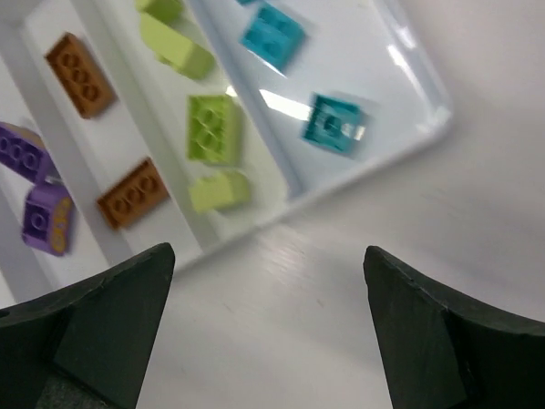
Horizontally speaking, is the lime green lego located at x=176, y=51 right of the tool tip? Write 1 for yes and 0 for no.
0
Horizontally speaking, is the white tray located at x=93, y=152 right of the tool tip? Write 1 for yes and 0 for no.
0
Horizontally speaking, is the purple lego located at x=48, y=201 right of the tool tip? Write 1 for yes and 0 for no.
0
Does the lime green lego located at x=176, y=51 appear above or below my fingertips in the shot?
The lime green lego located at x=176, y=51 appears above the fingertips in the shot.
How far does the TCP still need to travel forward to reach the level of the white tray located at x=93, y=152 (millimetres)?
The white tray located at x=93, y=152 is 150 mm ahead.
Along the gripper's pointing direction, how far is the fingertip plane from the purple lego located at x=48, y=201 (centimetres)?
Roughly 11.4 cm.
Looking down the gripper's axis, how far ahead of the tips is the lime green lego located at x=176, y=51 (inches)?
6.1 in or so.
